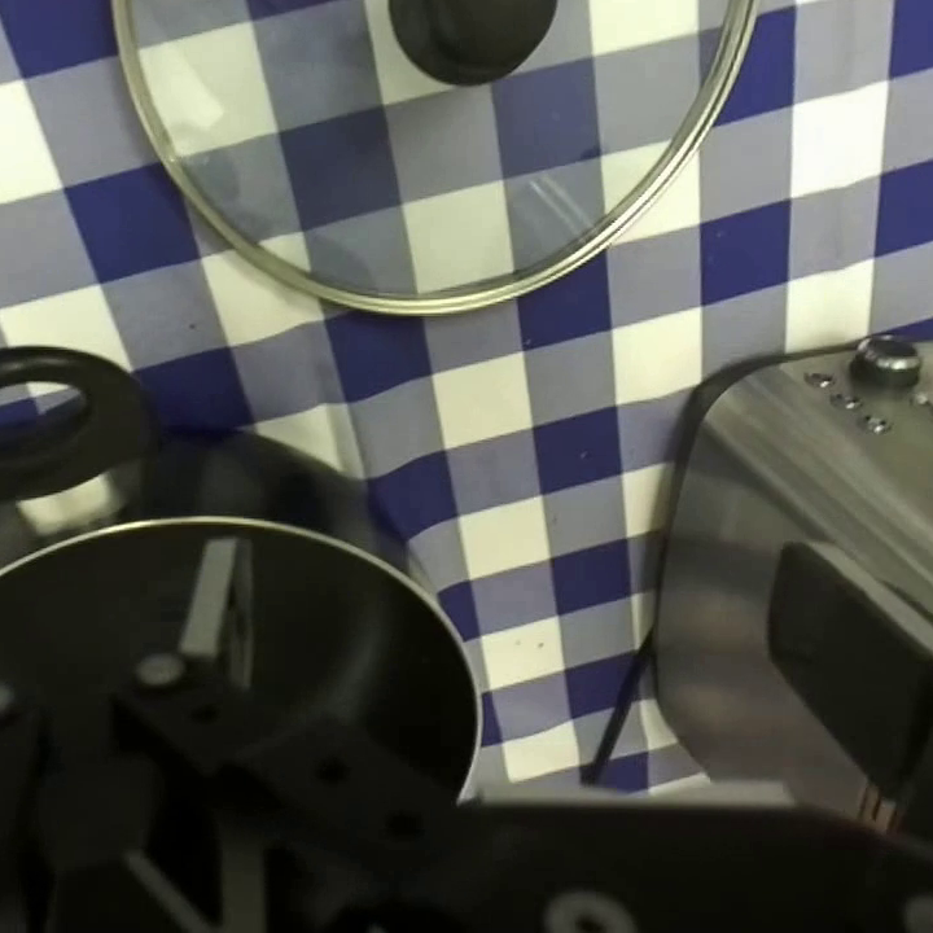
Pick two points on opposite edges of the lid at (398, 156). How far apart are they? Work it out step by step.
True size ≈ 21.9 cm
Endpoints: (158, 156), (692, 156)
Size in the image = 692 − 158 = 534 px
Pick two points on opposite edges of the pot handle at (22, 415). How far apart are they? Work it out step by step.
True size ≈ 5.7 cm
Endpoints: (8, 348), (40, 495)
Size in the image = √((40 − 8)² + (495 − 348)²) = 150 px
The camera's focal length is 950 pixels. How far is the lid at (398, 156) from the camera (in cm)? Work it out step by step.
Depth = focal length × true size / size in the image = 950 × 21.9 / 534 = 39.0 cm
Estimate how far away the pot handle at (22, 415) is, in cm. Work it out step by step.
Depth = focal length × true size / size in the image = 950 × 5.7 / 150 = 36.1 cm
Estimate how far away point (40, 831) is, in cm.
9.9
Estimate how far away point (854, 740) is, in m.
0.136
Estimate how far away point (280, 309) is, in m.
0.402
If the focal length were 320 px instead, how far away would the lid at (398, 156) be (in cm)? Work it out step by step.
Depth = focal length × true size / size in the image = 320 × 21.9 / 534 = 13.1 cm
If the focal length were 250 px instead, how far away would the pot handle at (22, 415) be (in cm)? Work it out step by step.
Depth = focal length × true size / size in the image = 250 × 5.7 / 150 = 9.5 cm
